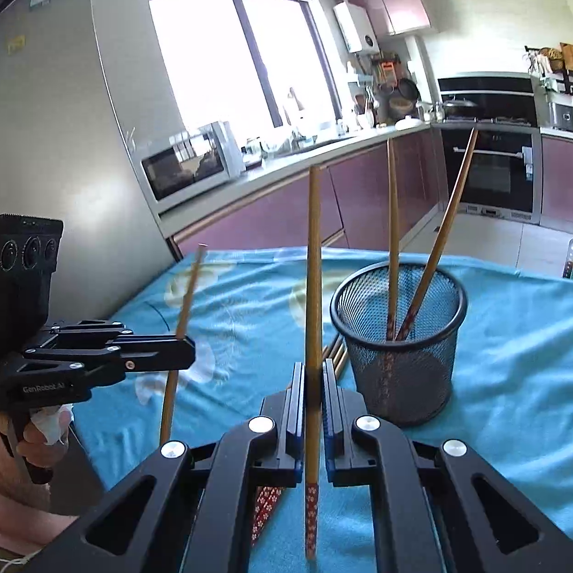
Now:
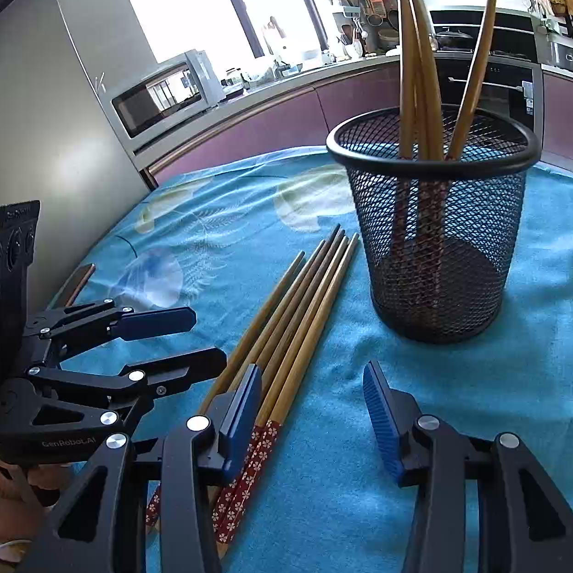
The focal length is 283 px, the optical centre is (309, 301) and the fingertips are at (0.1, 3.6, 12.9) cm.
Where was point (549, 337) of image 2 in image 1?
[482, 424]
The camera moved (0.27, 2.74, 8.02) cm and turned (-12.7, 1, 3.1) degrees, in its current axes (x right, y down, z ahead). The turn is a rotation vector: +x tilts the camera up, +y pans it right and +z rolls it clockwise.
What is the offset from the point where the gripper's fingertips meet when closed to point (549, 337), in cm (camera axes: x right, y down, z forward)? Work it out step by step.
In image 1: (482, 424)
Lens distortion: too large to triangulate
Estimated depth: about 11.2 cm
Right of the camera: about 13.2 cm
Down from the camera: about 2.0 cm
Offset = (right, down, depth) - fingertips = (13.2, 2.0, 11.2) - (0.1, 3.6, 12.9) = (13.1, -1.6, -1.7) cm
Is that point where the fingertips would close? no
